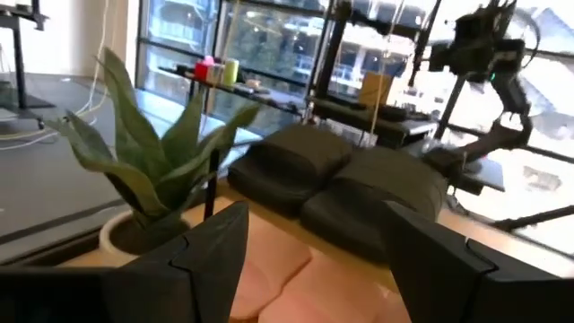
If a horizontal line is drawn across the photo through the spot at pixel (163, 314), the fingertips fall above it.
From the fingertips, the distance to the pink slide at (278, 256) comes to 30.3 cm.
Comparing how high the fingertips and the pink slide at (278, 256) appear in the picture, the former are higher.
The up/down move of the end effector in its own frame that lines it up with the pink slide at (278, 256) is 19.5 cm down.
